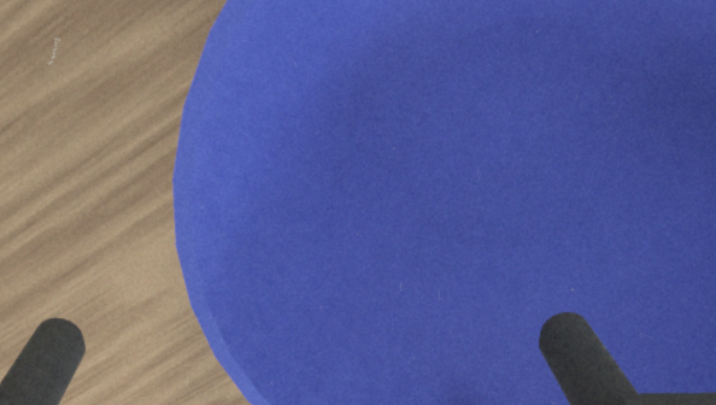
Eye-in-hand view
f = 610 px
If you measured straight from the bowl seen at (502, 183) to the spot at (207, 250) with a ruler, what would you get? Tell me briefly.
Going straight from the bowl seen at (502, 183) to the spot at (207, 250) covers 7.6 cm.
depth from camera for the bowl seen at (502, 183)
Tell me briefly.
Looking through the camera, the bowl seen at (502, 183) is about 15.1 cm away.
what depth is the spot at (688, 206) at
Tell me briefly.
The depth of the spot at (688, 206) is 15.2 cm.
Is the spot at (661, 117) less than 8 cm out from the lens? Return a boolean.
False
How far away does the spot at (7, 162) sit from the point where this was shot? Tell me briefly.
Seen from the camera, the spot at (7, 162) lies at a depth of 14.0 cm.
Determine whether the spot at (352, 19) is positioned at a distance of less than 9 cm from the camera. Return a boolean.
False
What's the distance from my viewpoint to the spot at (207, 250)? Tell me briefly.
Looking through the camera, the spot at (207, 250) is about 10.8 cm away.
